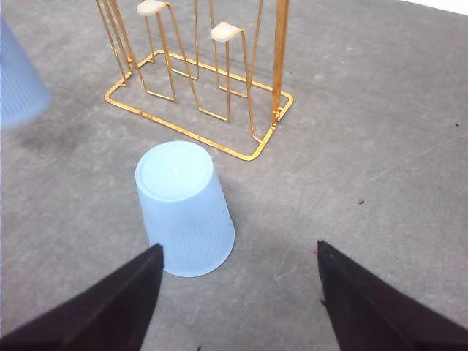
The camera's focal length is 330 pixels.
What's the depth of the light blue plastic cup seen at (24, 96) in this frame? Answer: 317 mm
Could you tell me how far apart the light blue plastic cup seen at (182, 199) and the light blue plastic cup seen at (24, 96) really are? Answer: 209 mm
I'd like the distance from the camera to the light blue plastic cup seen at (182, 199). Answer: 228 mm
